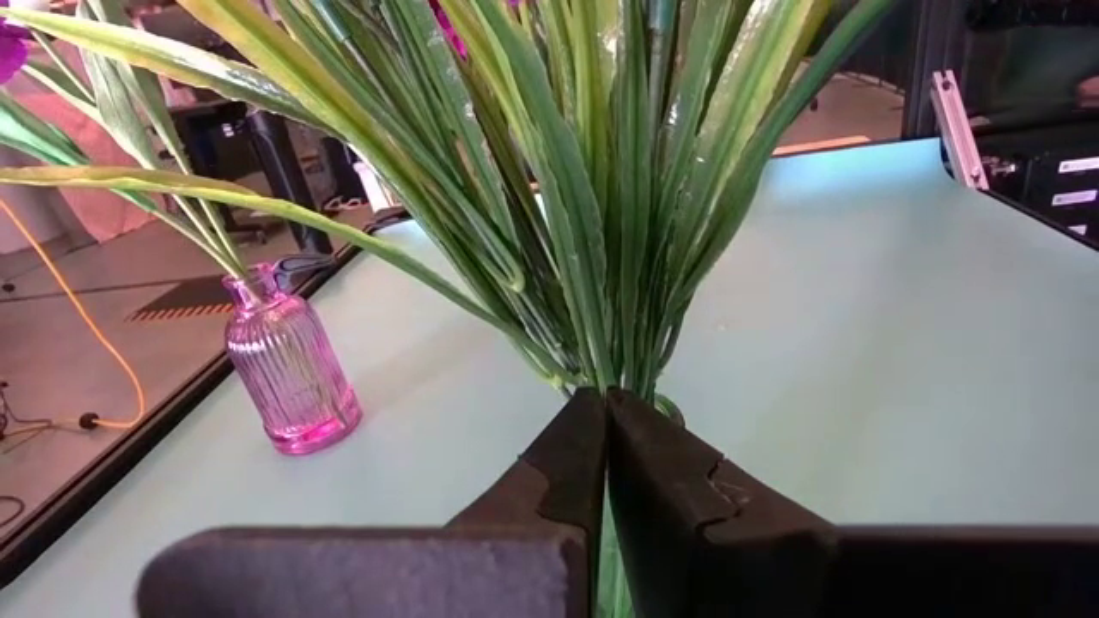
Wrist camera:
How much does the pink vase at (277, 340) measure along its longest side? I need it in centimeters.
12.3 cm
